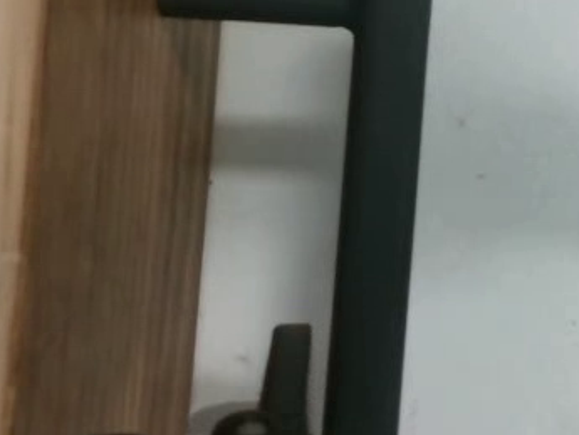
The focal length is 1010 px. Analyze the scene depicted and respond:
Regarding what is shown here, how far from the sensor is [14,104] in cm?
13.5

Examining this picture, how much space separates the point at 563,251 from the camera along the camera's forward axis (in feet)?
0.866

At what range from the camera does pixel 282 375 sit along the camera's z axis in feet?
0.504

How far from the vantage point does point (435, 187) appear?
10.62 inches

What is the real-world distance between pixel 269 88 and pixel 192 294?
0.059m

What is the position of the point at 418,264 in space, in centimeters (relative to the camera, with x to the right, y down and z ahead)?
(3.5, 1.3, 27.0)

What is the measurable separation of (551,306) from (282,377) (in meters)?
0.131

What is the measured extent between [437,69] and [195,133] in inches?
2.65

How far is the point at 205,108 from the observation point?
0.265 m

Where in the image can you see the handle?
(380, 155)

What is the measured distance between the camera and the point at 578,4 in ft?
0.863

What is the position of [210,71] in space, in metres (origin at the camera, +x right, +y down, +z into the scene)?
(-0.021, -0.039, 0.268)

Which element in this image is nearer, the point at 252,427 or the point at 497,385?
the point at 252,427

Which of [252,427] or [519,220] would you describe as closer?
[252,427]

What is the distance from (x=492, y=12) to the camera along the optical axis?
0.267 m

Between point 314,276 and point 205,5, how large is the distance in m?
0.096

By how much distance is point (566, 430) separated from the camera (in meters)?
0.264
